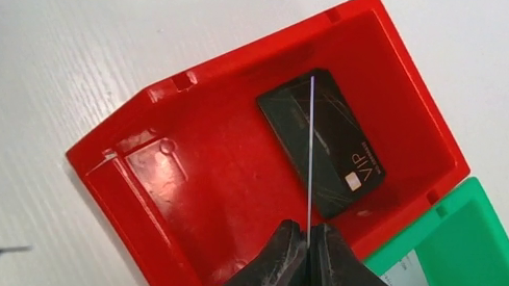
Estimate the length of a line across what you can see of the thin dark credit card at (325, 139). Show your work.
True span ≈ 5.3 cm
Endpoints: (290, 160), (357, 122)
Apparent span = √((357 − 290)² + (160 − 122)²) = 77 px
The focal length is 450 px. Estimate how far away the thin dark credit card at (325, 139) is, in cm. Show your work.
Distance from the camera = focal length × true span ÷ apparent span = 450 × 5.3 ÷ 77 = 31.0 cm
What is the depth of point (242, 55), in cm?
20.6
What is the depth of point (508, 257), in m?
0.27
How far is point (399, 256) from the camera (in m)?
0.23
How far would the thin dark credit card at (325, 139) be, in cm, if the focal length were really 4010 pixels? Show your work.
Distance from the camera = focal length × true span ÷ apparent span = 4010 × 5.3 ÷ 77 = 276.0 cm
